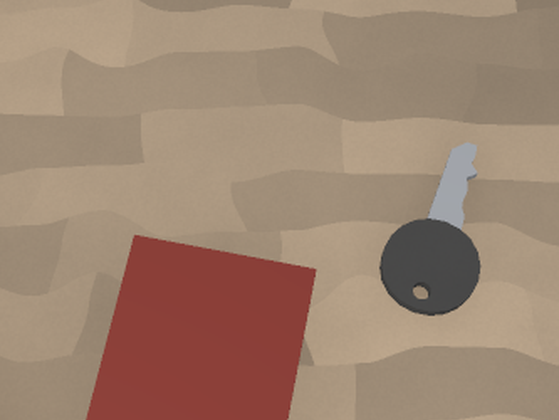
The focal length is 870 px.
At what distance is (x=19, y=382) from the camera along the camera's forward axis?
0.19m

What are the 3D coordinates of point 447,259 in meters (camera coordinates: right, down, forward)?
(0.038, 0.011, 0.200)

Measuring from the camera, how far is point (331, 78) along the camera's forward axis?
221mm

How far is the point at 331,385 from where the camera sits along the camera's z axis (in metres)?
0.19

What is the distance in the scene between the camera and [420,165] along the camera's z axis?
0.21 m

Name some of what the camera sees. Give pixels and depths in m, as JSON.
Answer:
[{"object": "key", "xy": [435, 247], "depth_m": 0.201}]

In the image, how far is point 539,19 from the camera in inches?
8.97

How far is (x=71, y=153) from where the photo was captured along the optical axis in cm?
21.2

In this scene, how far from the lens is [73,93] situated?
0.22 meters

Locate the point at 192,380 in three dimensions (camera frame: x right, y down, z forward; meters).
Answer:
(-0.017, 0.034, 0.170)

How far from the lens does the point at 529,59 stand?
22.3 cm
